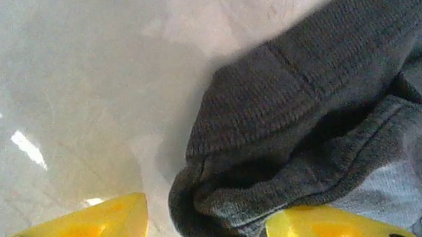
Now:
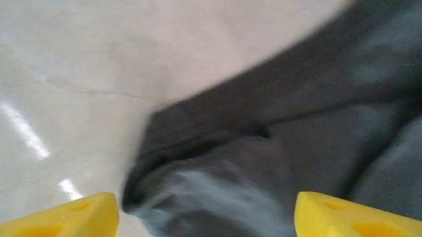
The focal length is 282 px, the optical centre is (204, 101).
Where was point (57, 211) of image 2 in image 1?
on the gripper
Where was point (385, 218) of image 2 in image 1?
on the gripper
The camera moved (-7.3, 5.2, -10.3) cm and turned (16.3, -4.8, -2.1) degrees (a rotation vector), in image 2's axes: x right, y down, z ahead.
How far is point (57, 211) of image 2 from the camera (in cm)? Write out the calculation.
Same point in image 1: it moves with the camera, so can't triangulate
Depth by eye ≈ 7.5 cm
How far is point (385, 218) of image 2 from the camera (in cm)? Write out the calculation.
Same point in image 1: it moves with the camera, so can't triangulate
Depth by eye ≈ 7.0 cm
